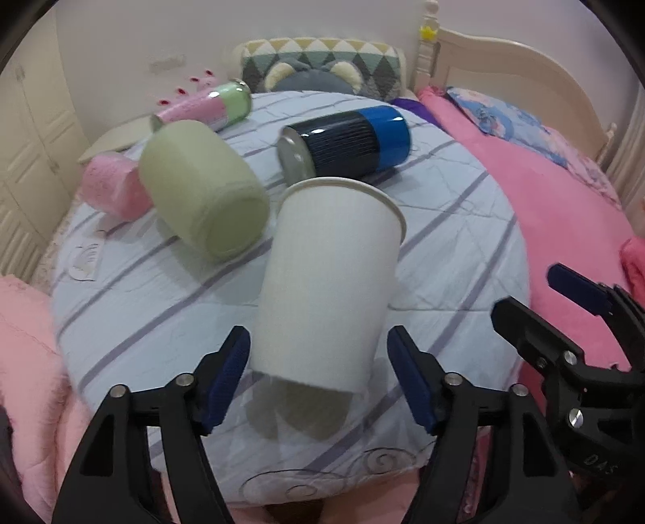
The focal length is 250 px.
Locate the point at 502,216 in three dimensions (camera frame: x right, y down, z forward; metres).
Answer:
(0.191, -0.049, 0.201)

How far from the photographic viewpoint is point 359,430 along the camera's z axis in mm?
106

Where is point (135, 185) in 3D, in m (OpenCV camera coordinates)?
(-0.164, -0.071, 0.172)

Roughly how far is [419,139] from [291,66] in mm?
752

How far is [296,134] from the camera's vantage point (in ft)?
0.544

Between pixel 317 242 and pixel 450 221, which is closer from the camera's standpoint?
pixel 317 242

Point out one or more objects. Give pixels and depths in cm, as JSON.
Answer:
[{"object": "striped quilt", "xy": [444, 242], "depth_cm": 17.7}, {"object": "pink roll", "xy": [113, 186], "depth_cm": 15.4}, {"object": "green roll", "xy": [201, 190], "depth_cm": 12.7}, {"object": "white paper cup", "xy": [326, 282], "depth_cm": 9.3}]

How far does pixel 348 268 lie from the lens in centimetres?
9.6

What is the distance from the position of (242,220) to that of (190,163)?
0.052 metres

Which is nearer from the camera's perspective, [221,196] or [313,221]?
[313,221]

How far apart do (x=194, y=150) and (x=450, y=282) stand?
0.196 meters

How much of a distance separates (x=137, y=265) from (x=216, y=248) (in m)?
0.081

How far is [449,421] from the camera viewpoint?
5.3 cm

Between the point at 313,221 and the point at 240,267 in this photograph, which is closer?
the point at 313,221

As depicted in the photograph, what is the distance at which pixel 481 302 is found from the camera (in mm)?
146

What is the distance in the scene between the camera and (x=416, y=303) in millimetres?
147

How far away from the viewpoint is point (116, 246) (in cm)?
17.2

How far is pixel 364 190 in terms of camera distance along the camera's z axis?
0.105 m
